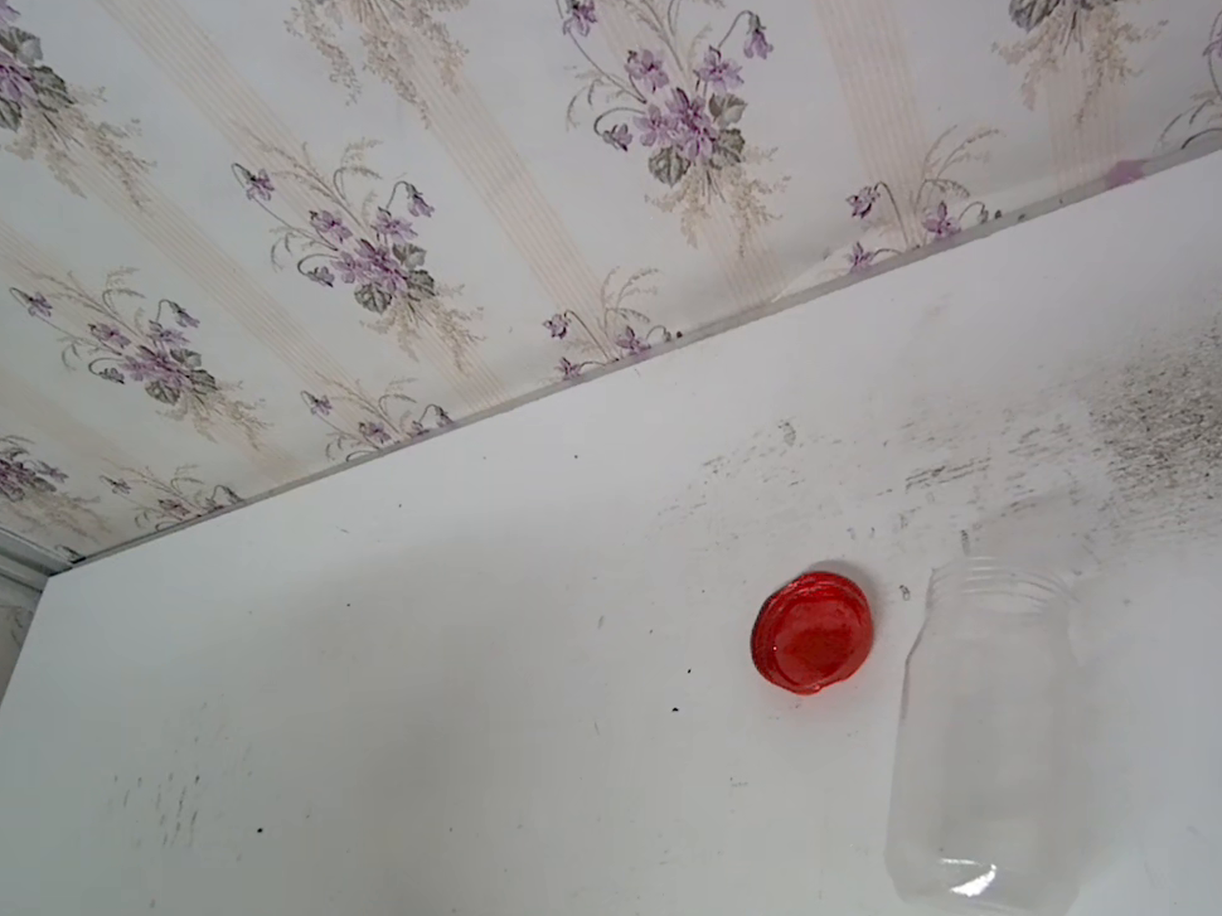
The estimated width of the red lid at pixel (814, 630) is 6 cm.
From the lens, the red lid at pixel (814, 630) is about 44 cm away.
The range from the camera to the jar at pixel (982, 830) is 37 cm.
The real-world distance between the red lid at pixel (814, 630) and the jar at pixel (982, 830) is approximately 12 cm.
